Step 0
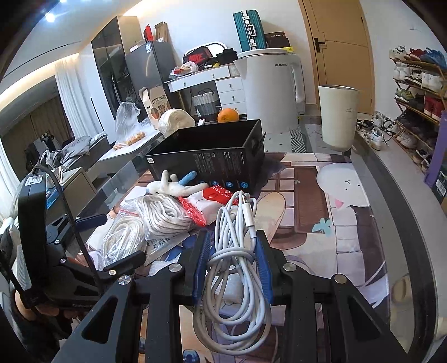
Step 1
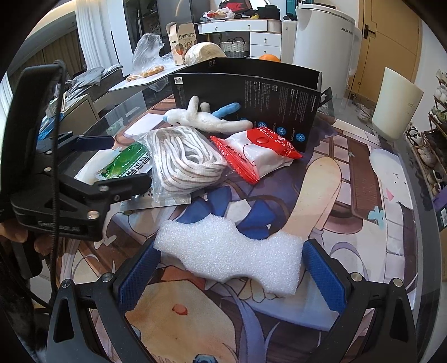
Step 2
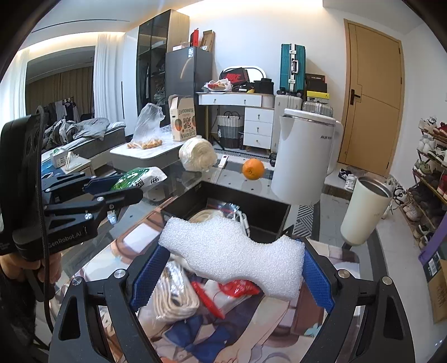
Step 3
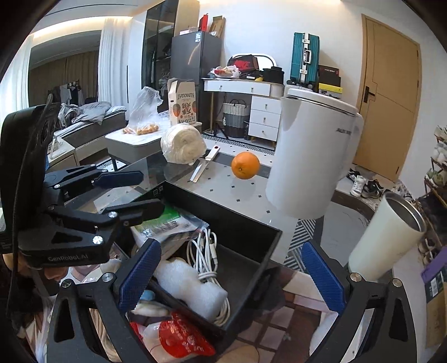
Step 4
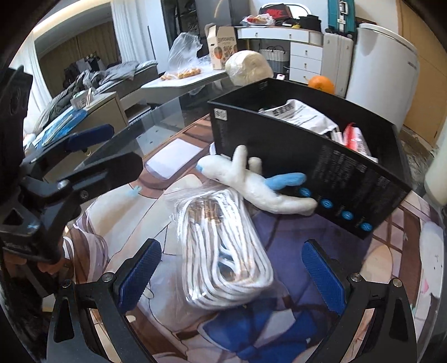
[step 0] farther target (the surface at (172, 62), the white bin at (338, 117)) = the surface at (172, 62)
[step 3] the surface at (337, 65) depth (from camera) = 130.6cm
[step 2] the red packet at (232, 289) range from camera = 19.4cm
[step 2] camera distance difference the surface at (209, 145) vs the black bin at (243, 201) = 25.0cm
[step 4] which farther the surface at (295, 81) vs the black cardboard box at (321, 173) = the surface at (295, 81)
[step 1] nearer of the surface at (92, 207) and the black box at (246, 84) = the surface at (92, 207)
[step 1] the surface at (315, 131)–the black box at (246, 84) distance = 11.8cm
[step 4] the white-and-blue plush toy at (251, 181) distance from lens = 12.8cm
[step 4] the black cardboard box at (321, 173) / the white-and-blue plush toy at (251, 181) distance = 5.3cm
